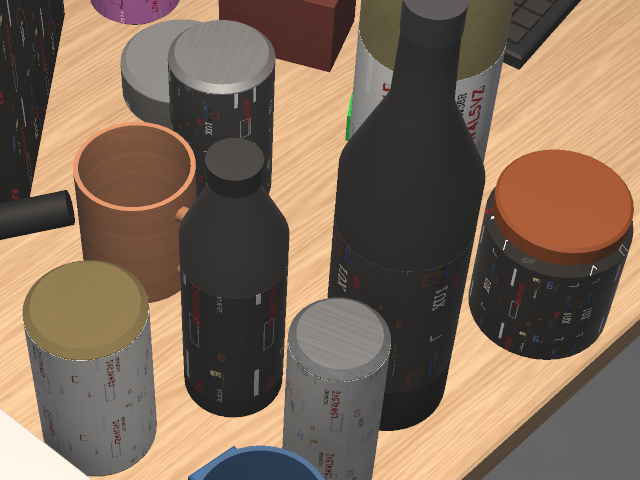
How far away does point (556, 293) sit from the point where this was shot, in mm? Answer in JSON.
=> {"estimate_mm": 863}
How far away from the viewer does the jar at (550, 254) sit, in mm? Answer in JSON.
=> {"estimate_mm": 844}
How far is it from the jar at (550, 254) over to the bottle at (233, 285), in mm? Answer in JSON.
=> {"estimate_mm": 187}
quick check: the can at (92, 365) or point (112, 98) closer to cam? Answer in JSON.
=> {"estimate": "can at (92, 365)"}
Which object lies further away from the lens, point (156, 265) or the bottle at (233, 285)? Answer in JSON.
=> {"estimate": "point (156, 265)"}
What's the camera's distance to point (161, 31), in mm? Answer in JSON.
=> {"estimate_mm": 1047}
